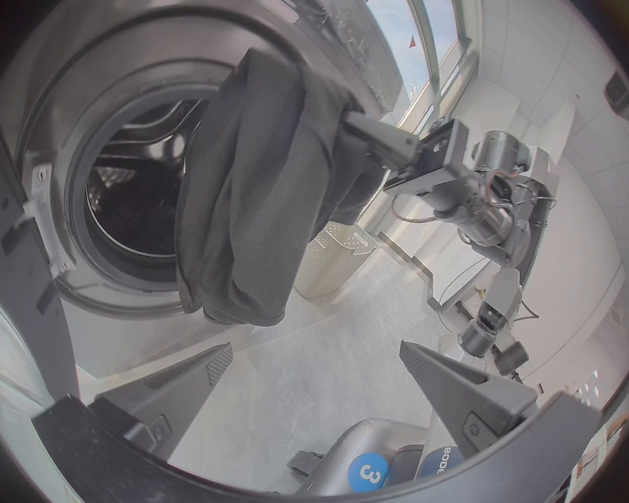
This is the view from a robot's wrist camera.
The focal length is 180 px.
From where the picture was taken, the basket at (329, 257) is about 73.5 centimetres away.
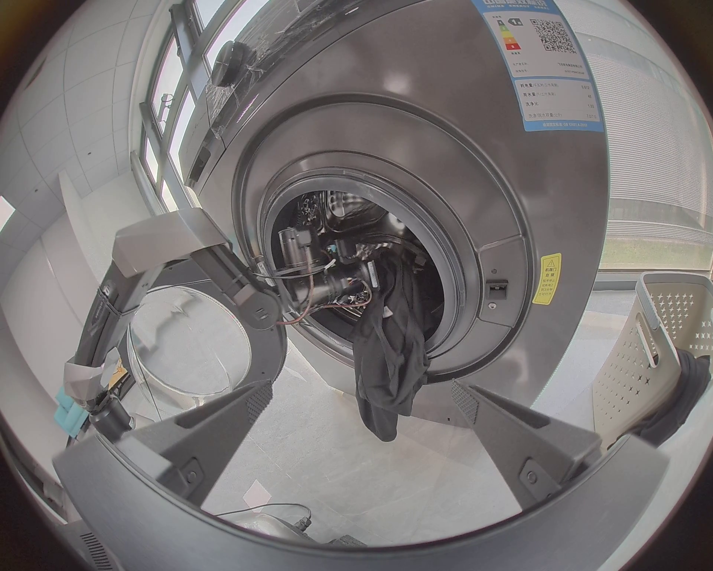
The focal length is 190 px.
From where the picture was taken, the door at (186, 350) is about 32.3 centimetres away.
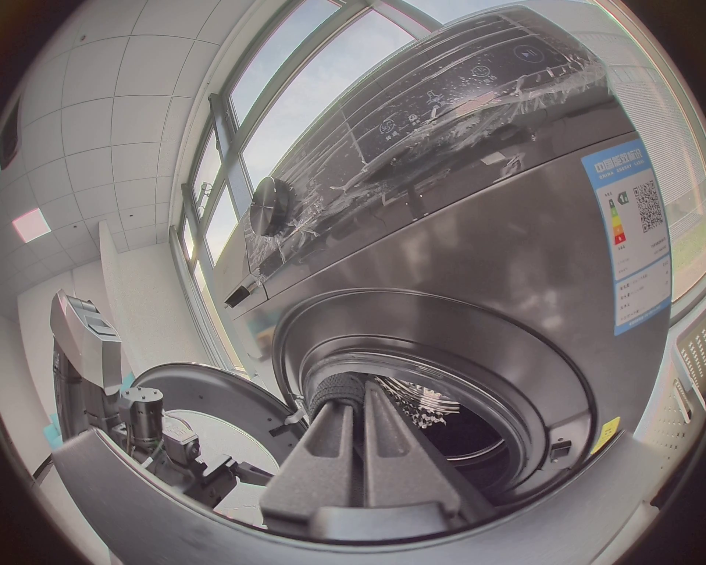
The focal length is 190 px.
From where the picture was taken, pixel (421, 160) is about 9.5 centimetres away.
